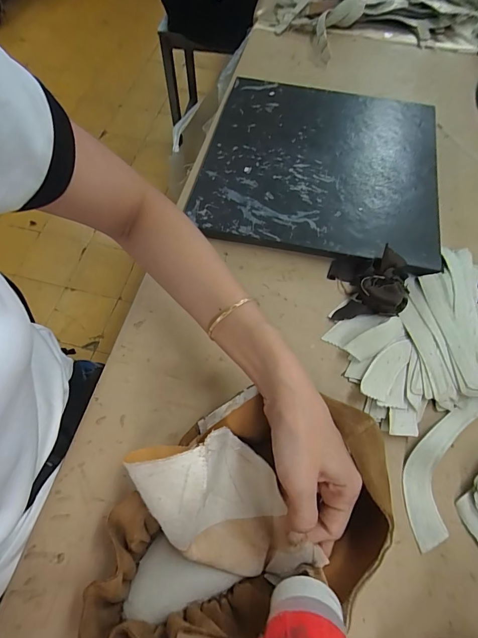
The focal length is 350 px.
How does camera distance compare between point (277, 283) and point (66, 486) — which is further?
point (277, 283)

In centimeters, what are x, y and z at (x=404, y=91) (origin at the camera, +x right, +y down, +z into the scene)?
(27.9, -38.4, 59.2)

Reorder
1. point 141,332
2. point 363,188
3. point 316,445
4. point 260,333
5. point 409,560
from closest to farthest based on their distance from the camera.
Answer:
1. point 316,445
2. point 260,333
3. point 409,560
4. point 141,332
5. point 363,188

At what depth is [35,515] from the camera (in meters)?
0.31

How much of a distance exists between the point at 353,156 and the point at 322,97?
13.8cm

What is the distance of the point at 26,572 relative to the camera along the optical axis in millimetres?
289

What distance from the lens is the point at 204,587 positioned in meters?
0.27

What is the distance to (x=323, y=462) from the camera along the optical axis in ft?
0.79

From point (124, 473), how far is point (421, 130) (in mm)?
585

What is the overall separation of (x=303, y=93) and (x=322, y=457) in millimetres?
537

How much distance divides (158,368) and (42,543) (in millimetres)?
176

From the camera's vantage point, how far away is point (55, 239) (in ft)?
4.50

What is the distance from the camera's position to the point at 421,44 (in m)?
0.64

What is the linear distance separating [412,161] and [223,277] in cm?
35.9

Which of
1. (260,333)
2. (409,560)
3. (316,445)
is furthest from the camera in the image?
(409,560)

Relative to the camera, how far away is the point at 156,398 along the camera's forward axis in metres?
0.35

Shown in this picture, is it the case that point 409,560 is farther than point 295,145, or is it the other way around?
point 295,145

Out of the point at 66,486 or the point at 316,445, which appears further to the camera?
the point at 66,486

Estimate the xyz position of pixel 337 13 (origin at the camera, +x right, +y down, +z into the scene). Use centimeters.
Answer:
(17.8, -55.3, 63.6)

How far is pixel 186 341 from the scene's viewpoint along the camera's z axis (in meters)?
0.38

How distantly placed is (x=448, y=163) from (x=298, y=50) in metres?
0.33

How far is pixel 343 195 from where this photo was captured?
44.6cm

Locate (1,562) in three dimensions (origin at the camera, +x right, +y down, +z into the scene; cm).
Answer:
(-20.0, 20.4, 29.5)
